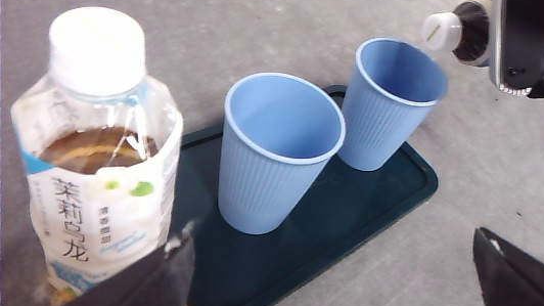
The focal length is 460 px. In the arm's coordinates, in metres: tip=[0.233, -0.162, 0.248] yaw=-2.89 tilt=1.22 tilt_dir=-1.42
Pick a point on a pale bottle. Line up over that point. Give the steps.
Pale bottle: at (97, 153)
Spot straight below the gripper: below the image
Offset right in the image: about -0.082 m
Offset up in the image: about 0.054 m
Image right, in the arm's axes = (cos(yaw), sin(yaw)) = (cos(-2.89), sin(-2.89)) = (-0.969, -0.249)
Image up, in the arm's axes = (-sin(yaw), cos(yaw)) = (0.249, -0.969)
Move = offset right * image right + offset up * image up = -0.082 * (-0.969, -0.249) + 0.054 * (0.249, -0.969) = (0.093, -0.032) m
Goal = tip + move = (0.233, -0.162) + (0.093, -0.032) = (0.326, -0.194) m
Length of the move = sqrt(0.093^2 + (-0.032)^2) = 0.098 m
Lined up before the move (within 0.02 m)? 0.098 >= 0.02, so no
